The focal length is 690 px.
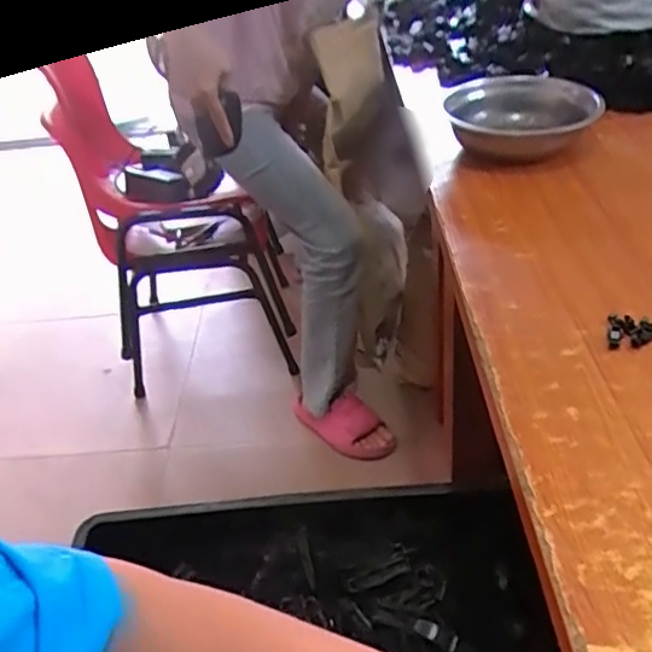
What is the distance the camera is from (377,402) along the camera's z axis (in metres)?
1.459

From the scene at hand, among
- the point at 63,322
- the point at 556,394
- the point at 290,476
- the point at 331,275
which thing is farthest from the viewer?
the point at 63,322

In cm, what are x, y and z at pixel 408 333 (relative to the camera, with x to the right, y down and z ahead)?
(18.1, 1.7, 150.4)

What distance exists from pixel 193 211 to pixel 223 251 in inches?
4.38

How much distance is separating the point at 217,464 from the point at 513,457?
99.3 centimetres

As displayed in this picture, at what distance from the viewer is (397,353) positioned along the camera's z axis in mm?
1546

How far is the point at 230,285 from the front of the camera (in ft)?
4.655

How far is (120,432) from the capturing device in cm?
151.6

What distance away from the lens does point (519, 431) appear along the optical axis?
510 mm

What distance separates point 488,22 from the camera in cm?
135.4

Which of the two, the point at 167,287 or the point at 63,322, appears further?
the point at 63,322

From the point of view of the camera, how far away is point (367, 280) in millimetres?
1251

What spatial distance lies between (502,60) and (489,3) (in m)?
0.309

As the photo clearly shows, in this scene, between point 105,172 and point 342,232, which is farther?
point 105,172

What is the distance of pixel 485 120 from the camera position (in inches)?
38.68

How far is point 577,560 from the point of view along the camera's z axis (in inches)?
16.52

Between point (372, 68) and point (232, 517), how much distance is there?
0.892 m

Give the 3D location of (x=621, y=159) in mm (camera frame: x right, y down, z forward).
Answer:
(384, -216, 892)

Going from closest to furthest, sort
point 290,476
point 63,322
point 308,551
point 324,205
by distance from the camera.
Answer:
point 308,551, point 324,205, point 290,476, point 63,322

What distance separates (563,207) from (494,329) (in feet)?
0.769

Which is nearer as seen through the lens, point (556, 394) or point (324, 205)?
point (556, 394)

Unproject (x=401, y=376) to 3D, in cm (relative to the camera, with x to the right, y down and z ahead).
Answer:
(16.8, 11.1, 152.6)

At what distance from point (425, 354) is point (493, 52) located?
0.613 m
